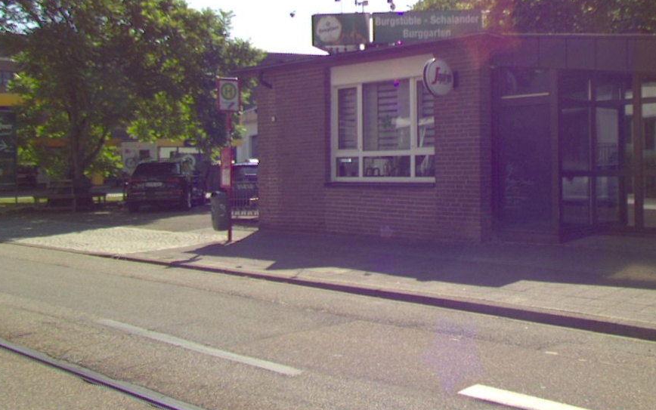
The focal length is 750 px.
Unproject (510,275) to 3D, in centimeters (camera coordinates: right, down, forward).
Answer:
(239, 90, 977)

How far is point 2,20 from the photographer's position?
835 inches

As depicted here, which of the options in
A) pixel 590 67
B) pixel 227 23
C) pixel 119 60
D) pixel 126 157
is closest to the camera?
pixel 590 67

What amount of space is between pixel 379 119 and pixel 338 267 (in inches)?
169

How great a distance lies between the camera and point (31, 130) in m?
28.8

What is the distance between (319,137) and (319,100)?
725mm

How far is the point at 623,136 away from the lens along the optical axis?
13.1 m

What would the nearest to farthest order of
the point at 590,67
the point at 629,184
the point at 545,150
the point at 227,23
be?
the point at 590,67
the point at 545,150
the point at 629,184
the point at 227,23

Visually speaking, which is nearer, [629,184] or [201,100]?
[629,184]

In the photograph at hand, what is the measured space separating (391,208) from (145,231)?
728 cm

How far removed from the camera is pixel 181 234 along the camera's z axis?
17429 mm

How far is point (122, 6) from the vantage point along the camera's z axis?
26.8 m

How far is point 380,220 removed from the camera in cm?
1384

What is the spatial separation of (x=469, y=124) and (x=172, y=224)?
9911 millimetres

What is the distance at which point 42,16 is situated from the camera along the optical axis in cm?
2340

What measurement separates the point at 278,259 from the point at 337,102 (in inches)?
156

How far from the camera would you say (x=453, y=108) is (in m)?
12.5

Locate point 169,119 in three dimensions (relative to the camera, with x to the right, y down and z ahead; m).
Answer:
(-6.15, -3.27, 29.92)

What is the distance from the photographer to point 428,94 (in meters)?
13.6

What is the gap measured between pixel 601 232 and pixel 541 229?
124 cm

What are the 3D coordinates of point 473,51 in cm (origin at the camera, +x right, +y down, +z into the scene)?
(240, -245, 1214)

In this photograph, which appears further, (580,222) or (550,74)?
(580,222)

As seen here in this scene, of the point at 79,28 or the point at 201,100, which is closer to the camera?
the point at 79,28
